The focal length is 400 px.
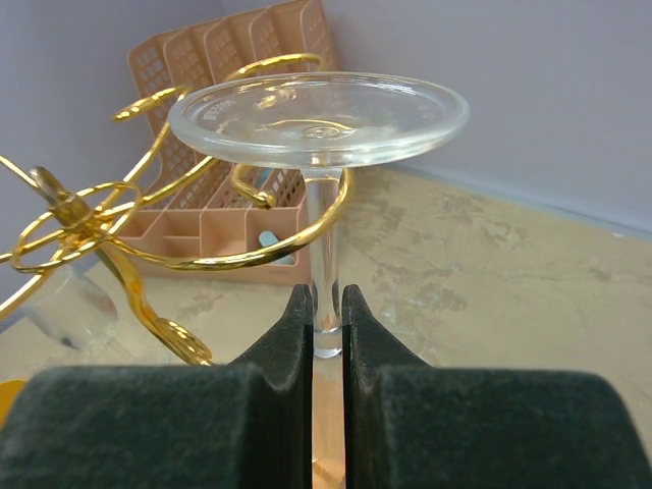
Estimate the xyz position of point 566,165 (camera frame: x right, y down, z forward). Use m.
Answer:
(0.296, -0.107, 0.501)

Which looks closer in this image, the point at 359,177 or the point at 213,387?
the point at 213,387

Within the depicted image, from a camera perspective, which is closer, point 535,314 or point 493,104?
point 535,314

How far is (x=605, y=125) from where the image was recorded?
440 millimetres

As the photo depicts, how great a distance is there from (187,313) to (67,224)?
0.44m

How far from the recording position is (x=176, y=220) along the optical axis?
0.62m

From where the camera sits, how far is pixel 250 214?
556mm

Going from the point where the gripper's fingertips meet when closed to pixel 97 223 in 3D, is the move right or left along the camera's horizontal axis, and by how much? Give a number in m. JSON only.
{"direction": "left", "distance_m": 0.097}

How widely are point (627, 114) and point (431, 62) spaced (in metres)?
0.24

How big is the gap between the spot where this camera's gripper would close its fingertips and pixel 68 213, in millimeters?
108

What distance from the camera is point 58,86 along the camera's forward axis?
638 millimetres

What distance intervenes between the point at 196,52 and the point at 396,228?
45.8 cm

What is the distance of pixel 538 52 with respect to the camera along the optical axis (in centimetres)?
44.0

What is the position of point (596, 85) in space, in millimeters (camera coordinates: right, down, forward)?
(281, -176, 421)

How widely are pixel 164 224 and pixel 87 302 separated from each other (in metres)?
0.22

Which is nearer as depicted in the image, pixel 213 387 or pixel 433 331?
pixel 213 387

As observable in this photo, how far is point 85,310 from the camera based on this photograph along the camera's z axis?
0.42 meters

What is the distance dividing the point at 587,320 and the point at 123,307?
0.63 metres

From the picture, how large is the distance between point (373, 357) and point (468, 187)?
1.870 ft

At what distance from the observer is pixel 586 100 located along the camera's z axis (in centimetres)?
43.7

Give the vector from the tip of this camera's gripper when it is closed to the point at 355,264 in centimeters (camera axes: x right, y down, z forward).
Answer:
(3.2, 0.4, 40.5)

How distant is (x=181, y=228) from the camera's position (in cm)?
62.1

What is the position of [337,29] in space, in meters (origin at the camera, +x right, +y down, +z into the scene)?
(0.007, -0.341, 0.613)

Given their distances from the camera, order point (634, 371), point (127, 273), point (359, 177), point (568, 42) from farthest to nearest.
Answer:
point (359, 177), point (568, 42), point (634, 371), point (127, 273)

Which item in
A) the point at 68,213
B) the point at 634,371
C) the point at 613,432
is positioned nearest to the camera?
the point at 613,432

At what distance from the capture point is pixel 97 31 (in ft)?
2.13

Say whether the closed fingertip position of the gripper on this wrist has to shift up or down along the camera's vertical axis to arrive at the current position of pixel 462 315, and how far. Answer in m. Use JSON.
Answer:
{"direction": "down", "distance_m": 0.058}
